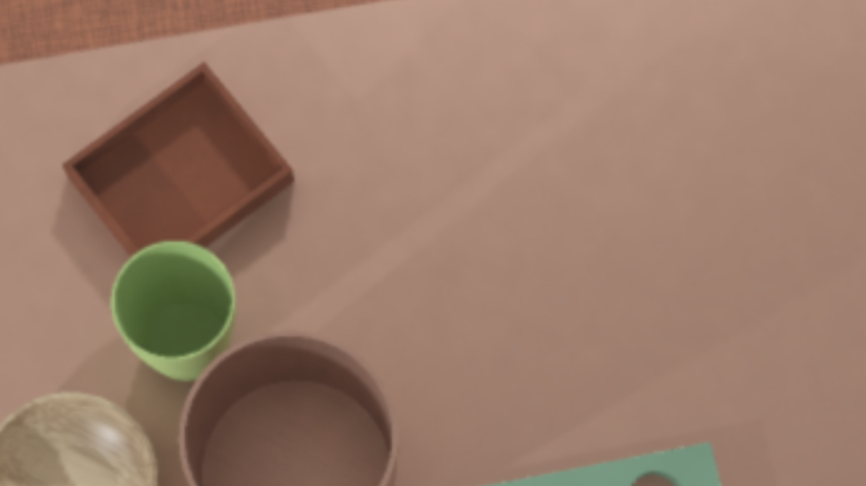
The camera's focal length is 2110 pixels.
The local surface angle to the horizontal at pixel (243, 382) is 88 degrees.
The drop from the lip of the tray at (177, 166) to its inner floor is 1.8 cm.
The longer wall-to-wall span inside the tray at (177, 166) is 9.4 cm.
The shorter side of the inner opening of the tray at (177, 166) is 7.6 cm.
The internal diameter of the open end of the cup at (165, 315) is 6.3 cm.
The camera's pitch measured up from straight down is 17 degrees.
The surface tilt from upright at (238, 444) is 90 degrees.
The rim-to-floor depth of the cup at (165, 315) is 8.4 cm.
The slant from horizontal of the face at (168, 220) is 0 degrees.
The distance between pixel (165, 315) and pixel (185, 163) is 9.2 cm.
